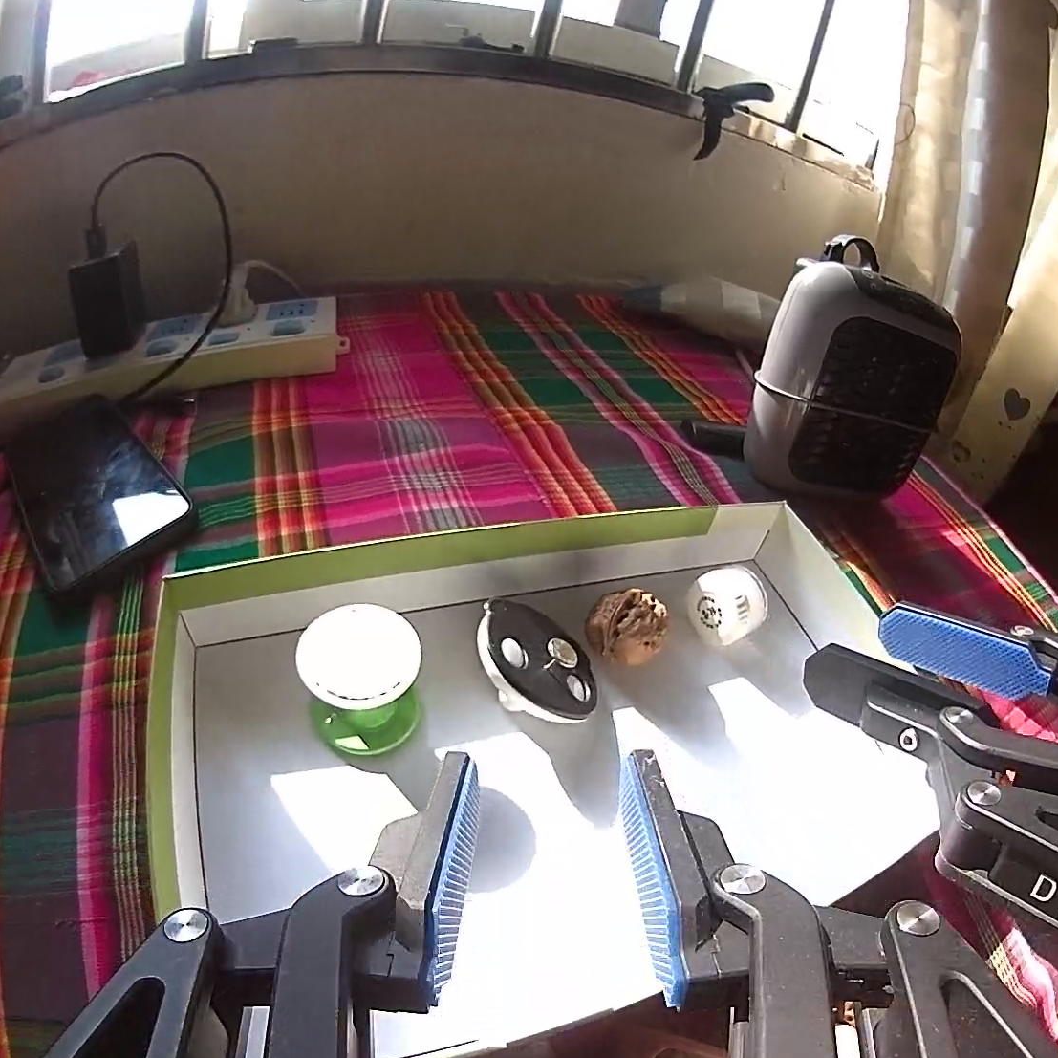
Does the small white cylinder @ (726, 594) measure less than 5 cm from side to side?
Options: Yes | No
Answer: Yes
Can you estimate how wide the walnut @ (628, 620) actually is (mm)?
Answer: 27 mm
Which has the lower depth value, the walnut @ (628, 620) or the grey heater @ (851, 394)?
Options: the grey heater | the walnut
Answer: the walnut
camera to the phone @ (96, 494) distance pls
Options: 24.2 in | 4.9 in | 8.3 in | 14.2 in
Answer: 8.3 in
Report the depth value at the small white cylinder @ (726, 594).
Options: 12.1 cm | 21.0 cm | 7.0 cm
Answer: 21.0 cm
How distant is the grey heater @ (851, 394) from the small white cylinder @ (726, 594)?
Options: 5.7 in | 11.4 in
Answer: 5.7 in
